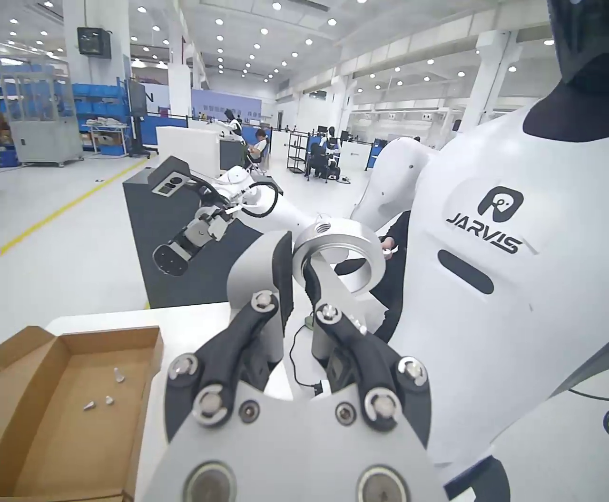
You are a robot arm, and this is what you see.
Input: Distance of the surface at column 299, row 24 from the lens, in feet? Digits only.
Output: 19
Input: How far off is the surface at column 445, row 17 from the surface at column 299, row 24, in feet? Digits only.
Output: 12
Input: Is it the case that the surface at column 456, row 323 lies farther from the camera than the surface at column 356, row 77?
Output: No
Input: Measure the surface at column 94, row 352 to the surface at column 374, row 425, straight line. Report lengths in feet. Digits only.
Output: 2
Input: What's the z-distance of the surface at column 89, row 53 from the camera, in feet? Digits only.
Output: 13
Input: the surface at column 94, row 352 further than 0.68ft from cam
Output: Yes
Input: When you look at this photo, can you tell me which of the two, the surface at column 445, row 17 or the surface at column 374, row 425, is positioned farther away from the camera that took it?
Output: surface at column 445, row 17
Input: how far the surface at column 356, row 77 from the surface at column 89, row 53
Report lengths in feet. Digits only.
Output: 22
